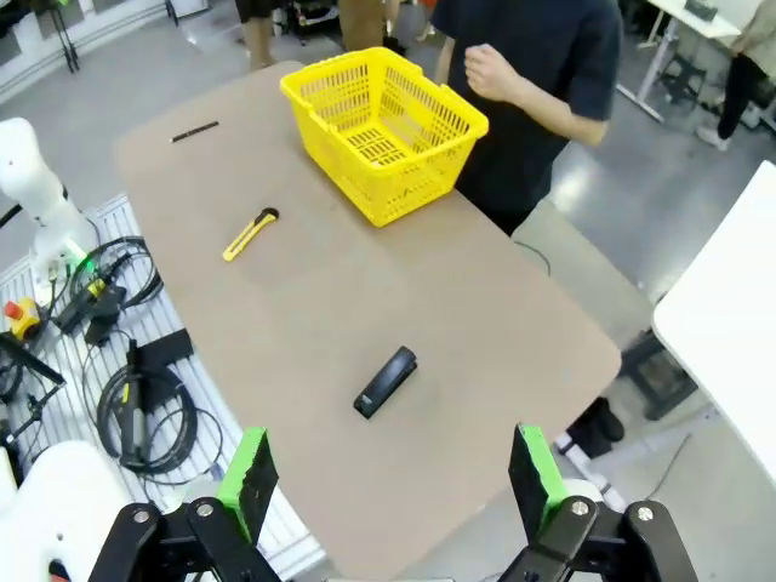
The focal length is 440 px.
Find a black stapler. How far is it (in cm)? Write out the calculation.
Location: (386, 382)
Opposite edges: (358, 411), (412, 353)
Span in the image = √((412 - 358)² + (411 - 353)²) = 79 px
Real span ≈ 11.8 cm
Distance from the camera = focal length · real span / span in the image = 440 · 11.8 / 79 = 65.7 cm
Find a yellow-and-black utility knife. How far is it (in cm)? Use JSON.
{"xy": [251, 234], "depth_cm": 80.2}
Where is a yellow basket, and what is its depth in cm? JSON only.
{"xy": [381, 129], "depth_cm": 96.8}
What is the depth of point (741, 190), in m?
2.434
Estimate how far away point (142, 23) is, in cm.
312.9
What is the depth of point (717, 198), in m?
2.361
